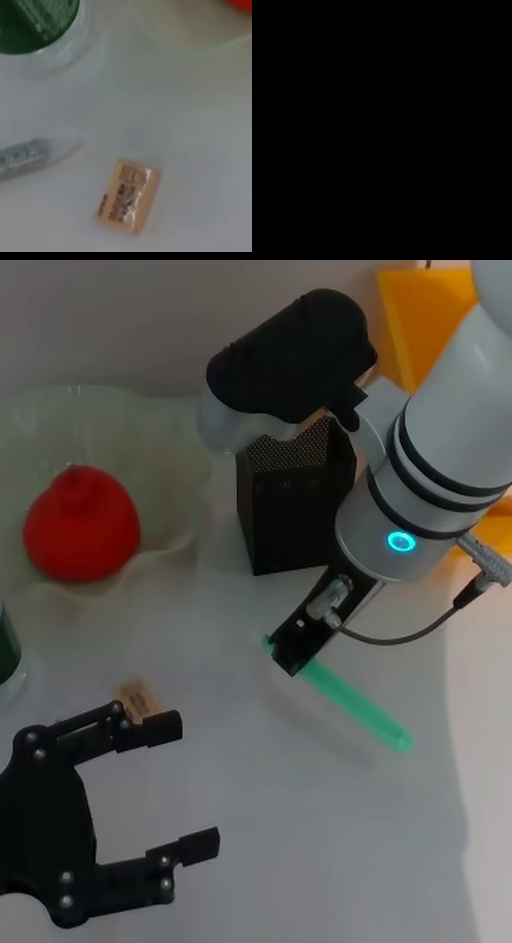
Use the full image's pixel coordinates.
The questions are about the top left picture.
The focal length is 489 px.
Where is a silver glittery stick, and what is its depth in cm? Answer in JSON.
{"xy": [4, 165], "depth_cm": 24.3}
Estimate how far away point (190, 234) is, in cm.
23.8
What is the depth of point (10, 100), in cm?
26.5
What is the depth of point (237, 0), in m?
0.25
